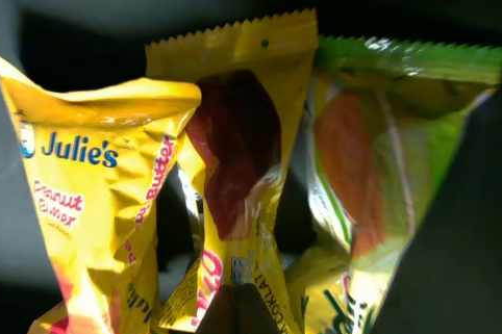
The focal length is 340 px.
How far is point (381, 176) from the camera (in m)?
0.10
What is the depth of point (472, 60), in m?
0.09
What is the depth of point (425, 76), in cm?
9.5
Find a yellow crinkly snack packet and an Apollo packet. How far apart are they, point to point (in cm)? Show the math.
Yellow crinkly snack packet: at (100, 135), depth ~ 9.6 cm
Apollo packet: at (398, 90), depth ~ 9.6 cm
Gap across the image ~ 8.6 cm
Depth gap = 9.6 - 9.6 = 0.0 cm
Total distance = sqrt(gap across the image**2 + depth gap**2) = sqrt(8.6**2 + 0.0**2) = 8.6 cm
